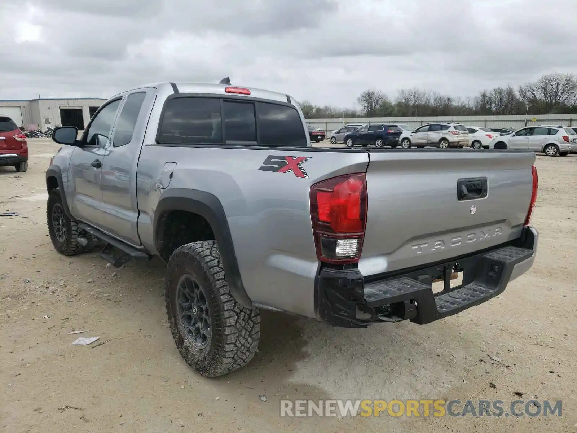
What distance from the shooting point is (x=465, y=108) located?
6450 centimetres

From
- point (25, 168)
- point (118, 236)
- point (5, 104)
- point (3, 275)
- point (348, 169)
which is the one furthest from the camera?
point (5, 104)

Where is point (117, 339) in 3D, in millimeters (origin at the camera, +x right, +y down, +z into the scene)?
(-1378, 990, 3482)

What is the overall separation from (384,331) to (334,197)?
198cm

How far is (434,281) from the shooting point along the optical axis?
2707mm

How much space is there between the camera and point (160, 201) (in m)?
3.05

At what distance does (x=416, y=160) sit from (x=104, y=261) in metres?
4.42

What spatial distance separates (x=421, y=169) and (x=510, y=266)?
1.01 metres

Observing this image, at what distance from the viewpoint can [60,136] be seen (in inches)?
174

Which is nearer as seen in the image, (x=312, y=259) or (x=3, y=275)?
(x=312, y=259)

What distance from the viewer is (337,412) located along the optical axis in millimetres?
2643

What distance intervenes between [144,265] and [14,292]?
1.35 m

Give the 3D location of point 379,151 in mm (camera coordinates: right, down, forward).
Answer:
(450, -321, 2150)

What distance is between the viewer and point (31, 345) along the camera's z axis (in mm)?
3369

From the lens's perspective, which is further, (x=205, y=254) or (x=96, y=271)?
(x=96, y=271)

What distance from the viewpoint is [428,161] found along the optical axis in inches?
92.1

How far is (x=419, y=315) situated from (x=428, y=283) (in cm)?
24

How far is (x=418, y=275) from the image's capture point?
2467 mm

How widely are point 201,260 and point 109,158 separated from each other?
1793 mm

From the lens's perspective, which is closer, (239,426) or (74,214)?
(239,426)

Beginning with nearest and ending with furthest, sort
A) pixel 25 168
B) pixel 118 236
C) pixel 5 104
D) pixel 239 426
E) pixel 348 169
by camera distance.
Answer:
pixel 348 169 < pixel 239 426 < pixel 118 236 < pixel 25 168 < pixel 5 104

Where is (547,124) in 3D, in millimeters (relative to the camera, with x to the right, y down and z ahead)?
(24159, -8591, 40406)

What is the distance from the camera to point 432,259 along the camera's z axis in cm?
251
